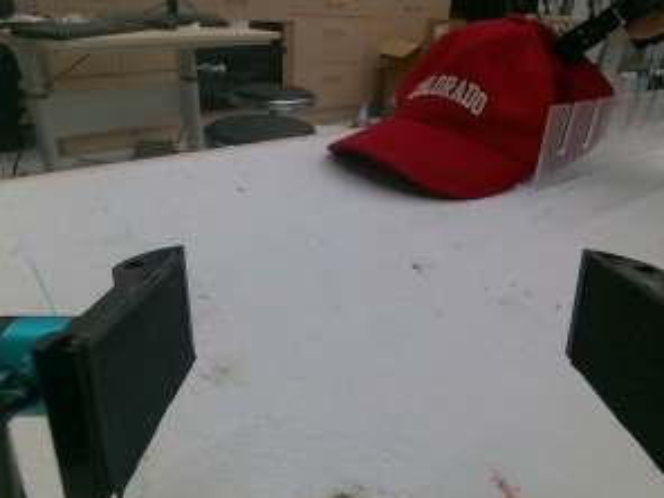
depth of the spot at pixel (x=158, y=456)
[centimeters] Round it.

Around 16cm.

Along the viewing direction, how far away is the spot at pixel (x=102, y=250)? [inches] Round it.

Around 11in.

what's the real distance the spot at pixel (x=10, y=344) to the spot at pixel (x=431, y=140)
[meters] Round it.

Around 0.36m.

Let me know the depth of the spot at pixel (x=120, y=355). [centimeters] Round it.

Around 7cm.

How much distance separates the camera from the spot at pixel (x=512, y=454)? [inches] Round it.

Around 6in.

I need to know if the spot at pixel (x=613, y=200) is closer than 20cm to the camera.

No.

